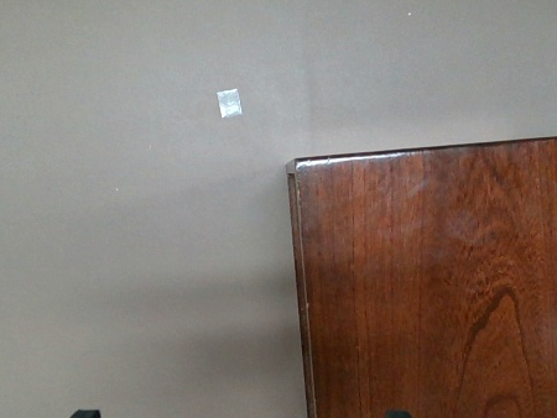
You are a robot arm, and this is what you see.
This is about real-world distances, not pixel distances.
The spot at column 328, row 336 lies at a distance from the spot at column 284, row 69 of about 32.4 centimetres.
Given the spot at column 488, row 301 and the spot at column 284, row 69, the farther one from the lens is the spot at column 284, row 69.
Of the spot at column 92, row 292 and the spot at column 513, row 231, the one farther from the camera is the spot at column 92, row 292.
